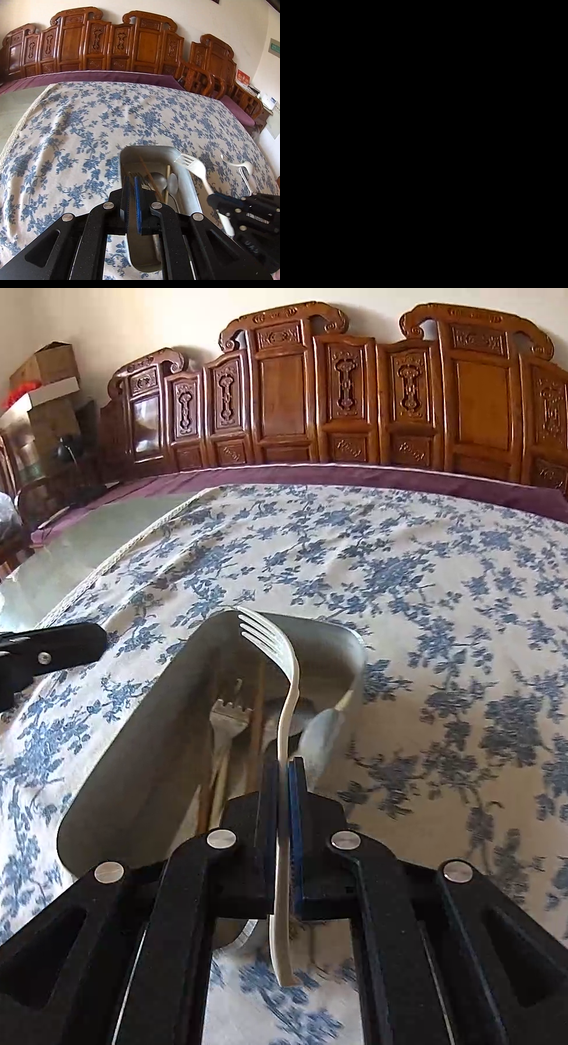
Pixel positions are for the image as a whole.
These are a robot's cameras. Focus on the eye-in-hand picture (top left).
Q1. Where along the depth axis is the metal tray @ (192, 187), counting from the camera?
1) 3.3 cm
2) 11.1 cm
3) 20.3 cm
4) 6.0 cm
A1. 3

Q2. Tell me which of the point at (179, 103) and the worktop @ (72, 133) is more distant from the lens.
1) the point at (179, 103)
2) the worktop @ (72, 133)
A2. 1

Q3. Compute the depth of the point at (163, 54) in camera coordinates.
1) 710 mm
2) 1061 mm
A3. 2

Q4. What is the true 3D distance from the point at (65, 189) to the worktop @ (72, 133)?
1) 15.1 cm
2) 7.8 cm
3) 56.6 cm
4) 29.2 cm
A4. 1

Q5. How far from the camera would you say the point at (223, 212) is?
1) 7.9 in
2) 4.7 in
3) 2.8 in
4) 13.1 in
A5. 2

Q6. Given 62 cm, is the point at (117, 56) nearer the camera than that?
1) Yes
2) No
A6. 2

